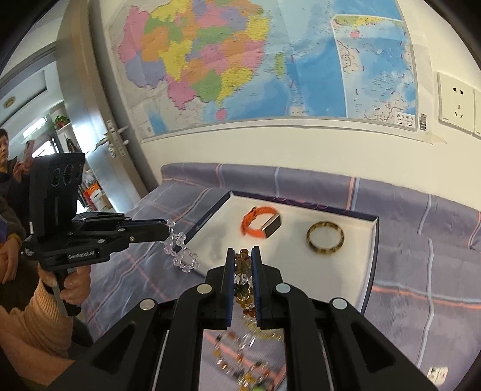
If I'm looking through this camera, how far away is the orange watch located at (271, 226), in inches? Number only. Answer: 11.8
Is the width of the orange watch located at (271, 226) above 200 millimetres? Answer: no
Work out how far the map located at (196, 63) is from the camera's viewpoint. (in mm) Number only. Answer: 323
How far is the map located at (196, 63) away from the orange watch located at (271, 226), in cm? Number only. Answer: 40.1
